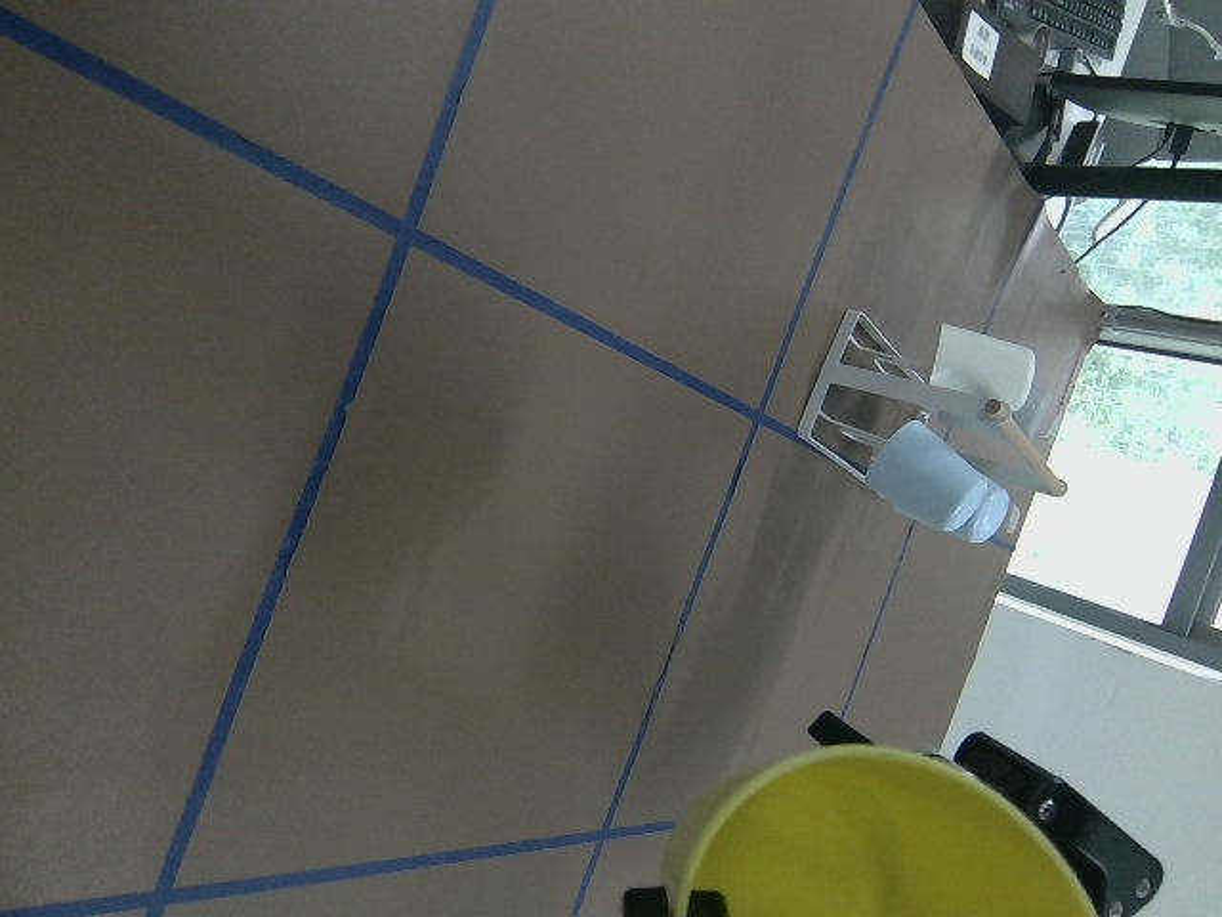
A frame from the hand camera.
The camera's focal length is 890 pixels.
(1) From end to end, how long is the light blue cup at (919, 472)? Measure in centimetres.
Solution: It's 9.7 centimetres long.
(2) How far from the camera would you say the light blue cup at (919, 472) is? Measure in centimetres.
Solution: It's roughly 77.0 centimetres from the lens.
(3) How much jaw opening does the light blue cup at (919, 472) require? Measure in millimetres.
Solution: I'd estimate 69 millimetres.
